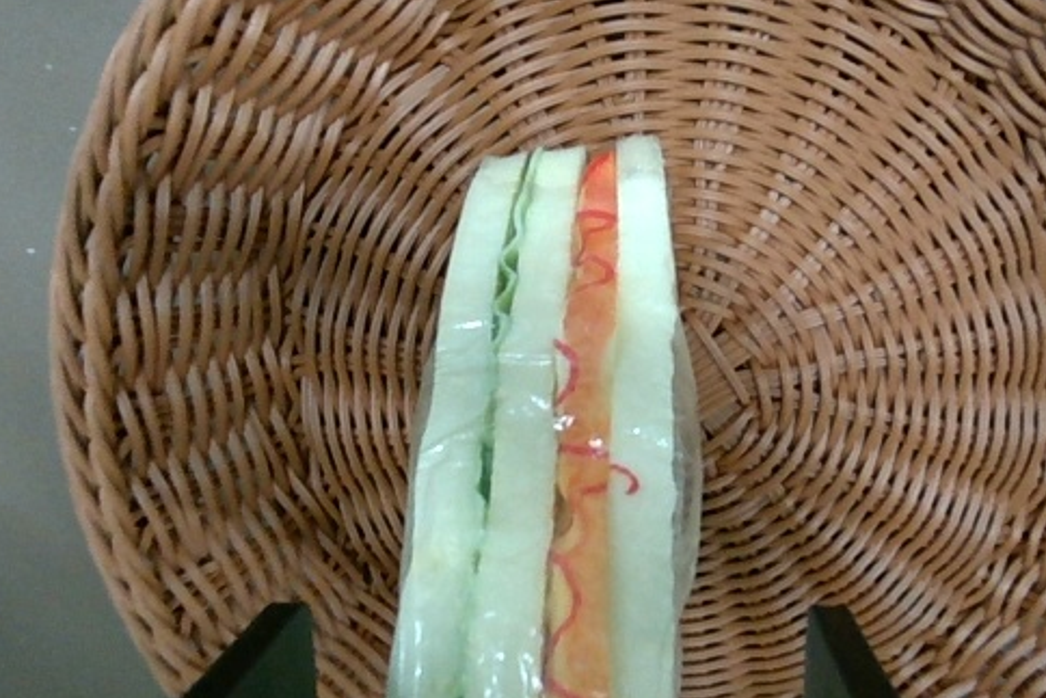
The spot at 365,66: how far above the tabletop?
1.9 cm
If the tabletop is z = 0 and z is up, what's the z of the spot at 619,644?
11.0 cm
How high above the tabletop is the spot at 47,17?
0.0 cm
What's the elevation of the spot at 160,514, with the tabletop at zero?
4.6 cm
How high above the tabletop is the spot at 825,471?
1.6 cm
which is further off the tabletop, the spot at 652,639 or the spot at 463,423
the spot at 652,639
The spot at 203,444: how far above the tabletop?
3.2 cm
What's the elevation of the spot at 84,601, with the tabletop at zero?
0.0 cm
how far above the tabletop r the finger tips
9.0 cm
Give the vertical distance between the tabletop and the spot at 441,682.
11.5 cm
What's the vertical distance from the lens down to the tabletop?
23.8 cm
